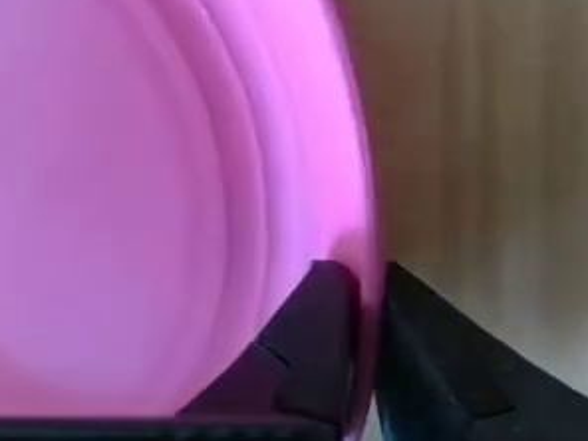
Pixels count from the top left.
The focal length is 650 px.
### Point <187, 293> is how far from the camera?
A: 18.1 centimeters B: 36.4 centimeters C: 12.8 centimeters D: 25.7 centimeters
C: 12.8 centimeters

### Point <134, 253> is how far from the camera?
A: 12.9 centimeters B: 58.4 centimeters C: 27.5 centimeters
A: 12.9 centimeters

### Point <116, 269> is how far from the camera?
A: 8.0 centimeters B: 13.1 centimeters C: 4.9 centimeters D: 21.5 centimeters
B: 13.1 centimeters

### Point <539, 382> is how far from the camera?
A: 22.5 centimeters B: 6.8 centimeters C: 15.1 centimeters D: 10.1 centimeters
B: 6.8 centimeters

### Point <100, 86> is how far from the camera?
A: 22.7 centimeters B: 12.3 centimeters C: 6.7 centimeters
B: 12.3 centimeters

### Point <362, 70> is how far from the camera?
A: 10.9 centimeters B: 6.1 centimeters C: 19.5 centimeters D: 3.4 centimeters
A: 10.9 centimeters

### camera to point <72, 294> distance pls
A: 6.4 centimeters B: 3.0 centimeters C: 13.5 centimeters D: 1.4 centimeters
C: 13.5 centimeters

